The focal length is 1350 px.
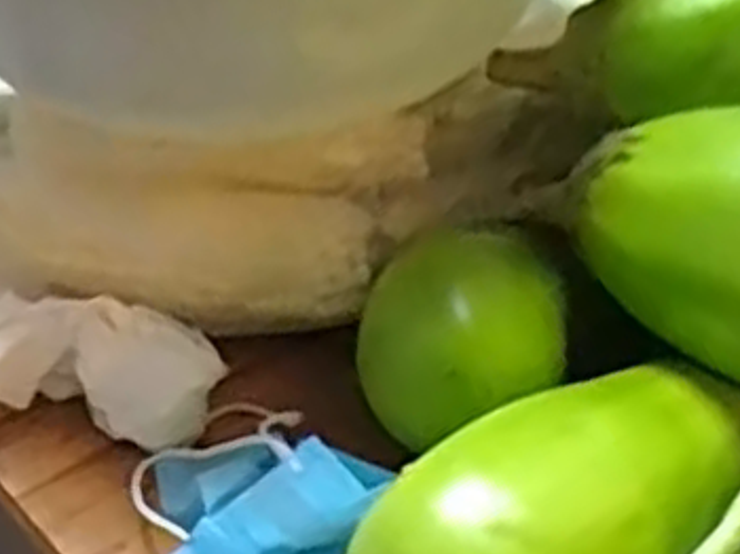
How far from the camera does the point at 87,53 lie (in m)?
0.493

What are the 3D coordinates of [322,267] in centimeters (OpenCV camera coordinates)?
(-1.9, -0.3, 54.7)

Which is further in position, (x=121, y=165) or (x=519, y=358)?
(x=121, y=165)

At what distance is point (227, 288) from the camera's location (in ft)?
1.819

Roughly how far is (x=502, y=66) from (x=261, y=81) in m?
0.106

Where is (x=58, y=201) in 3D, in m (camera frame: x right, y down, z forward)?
(-0.130, -0.031, 0.565)

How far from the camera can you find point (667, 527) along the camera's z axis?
40.5 centimetres

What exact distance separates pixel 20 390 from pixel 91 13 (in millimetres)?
160

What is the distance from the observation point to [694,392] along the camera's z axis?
18.59 inches

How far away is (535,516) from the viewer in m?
0.399

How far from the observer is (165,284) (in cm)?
56.1

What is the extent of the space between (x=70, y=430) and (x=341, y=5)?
0.204 m

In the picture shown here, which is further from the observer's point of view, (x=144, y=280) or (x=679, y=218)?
(x=144, y=280)

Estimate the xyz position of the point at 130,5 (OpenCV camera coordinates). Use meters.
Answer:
(-0.077, -0.087, 0.443)

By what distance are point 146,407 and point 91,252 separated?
0.086 m

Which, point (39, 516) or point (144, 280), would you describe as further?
point (144, 280)

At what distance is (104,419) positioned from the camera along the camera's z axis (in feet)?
1.729

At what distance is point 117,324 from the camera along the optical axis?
526 mm

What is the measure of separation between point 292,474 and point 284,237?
0.117 meters

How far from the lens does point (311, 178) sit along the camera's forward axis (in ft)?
1.820

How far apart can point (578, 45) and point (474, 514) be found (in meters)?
0.210
